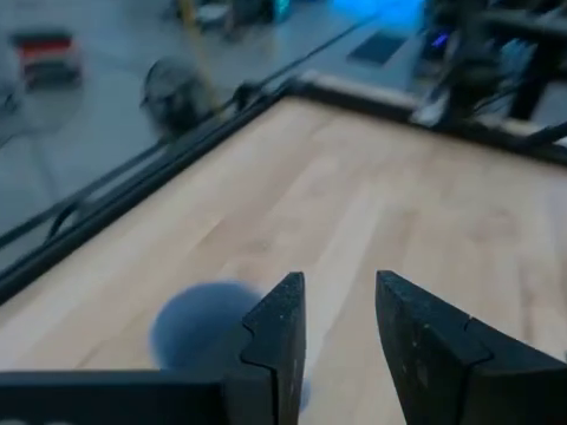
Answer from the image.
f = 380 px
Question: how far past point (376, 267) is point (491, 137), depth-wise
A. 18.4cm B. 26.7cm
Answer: B. 26.7cm

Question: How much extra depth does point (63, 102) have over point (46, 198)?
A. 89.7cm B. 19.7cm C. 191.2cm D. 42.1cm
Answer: A. 89.7cm

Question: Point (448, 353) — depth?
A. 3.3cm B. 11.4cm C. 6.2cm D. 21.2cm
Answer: C. 6.2cm

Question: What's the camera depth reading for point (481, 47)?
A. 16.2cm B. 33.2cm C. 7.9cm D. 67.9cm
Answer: D. 67.9cm

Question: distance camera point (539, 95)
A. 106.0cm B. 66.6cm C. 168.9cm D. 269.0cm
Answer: A. 106.0cm

